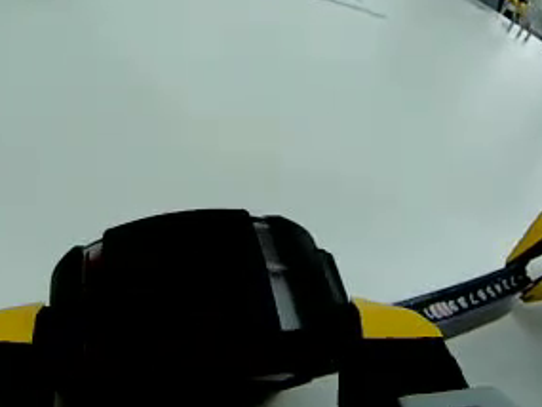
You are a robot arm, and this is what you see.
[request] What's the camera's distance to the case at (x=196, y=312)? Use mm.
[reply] About 80 mm.
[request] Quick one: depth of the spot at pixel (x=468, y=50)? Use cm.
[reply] About 63.5 cm.
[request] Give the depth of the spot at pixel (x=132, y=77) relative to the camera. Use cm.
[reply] About 24.3 cm.
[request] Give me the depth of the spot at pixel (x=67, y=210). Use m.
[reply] About 0.170 m.
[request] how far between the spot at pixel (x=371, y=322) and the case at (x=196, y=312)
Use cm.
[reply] About 4.8 cm.
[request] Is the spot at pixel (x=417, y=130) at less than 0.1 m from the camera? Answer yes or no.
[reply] No.
